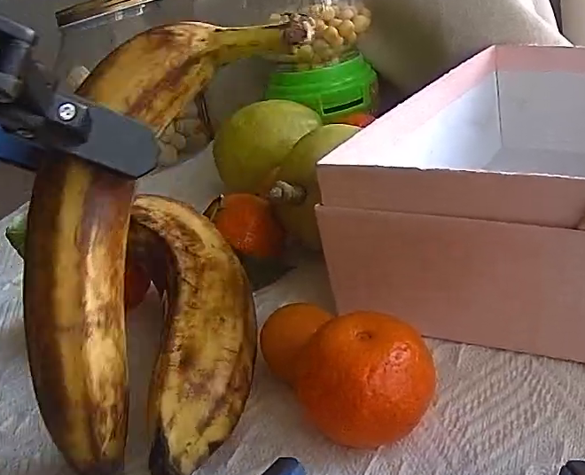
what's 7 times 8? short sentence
7 times 8 is 56.
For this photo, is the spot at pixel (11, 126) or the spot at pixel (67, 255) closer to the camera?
spot at pixel (11, 126)
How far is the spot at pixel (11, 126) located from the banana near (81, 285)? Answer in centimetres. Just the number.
5
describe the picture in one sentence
Two browning bananas, one of them at a dark gripper jaw, are next to some orange citrus fruit, greenish round fruit and an open pink box on a pale textured cloth.
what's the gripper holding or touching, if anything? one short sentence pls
It looks to be holding a brown-spotted banana.
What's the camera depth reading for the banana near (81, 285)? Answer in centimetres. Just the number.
19
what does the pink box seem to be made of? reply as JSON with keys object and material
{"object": "pink box", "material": "cardboard"}
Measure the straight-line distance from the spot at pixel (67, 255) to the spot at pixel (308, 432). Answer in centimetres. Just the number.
9
